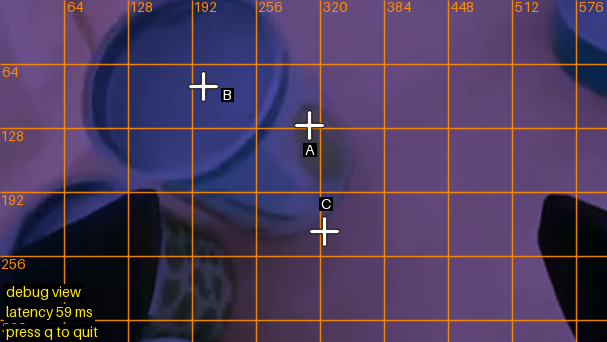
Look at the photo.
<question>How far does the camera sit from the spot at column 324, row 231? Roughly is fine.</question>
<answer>10 inches</answer>
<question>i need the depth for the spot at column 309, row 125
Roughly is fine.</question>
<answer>7 inches</answer>
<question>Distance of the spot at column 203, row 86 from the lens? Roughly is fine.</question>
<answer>7 inches</answer>
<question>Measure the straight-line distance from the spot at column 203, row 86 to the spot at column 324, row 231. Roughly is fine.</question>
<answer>3 inches</answer>
